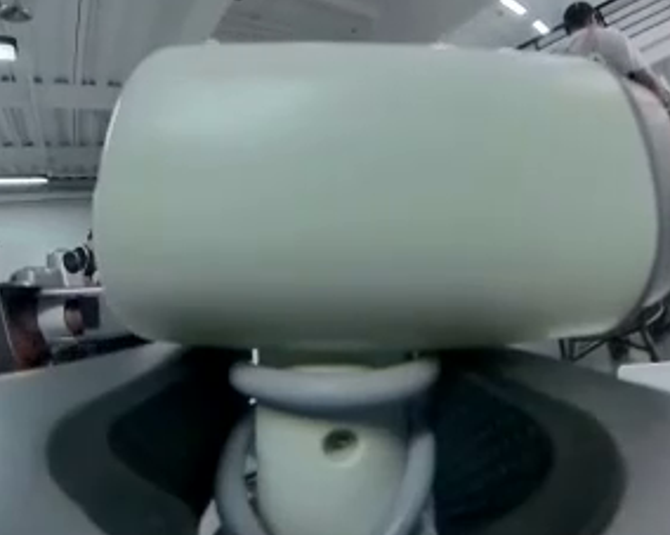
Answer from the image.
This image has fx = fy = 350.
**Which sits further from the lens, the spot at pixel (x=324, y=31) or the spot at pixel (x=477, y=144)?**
the spot at pixel (x=324, y=31)

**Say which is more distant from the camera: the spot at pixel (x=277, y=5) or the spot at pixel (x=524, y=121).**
the spot at pixel (x=277, y=5)

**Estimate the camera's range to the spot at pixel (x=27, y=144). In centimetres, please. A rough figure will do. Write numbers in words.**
three hundred forty-four centimetres

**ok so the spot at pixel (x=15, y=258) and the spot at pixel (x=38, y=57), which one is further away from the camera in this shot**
the spot at pixel (x=15, y=258)

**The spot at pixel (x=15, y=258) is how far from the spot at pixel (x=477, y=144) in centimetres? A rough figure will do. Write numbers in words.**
five hundred seventy-three centimetres

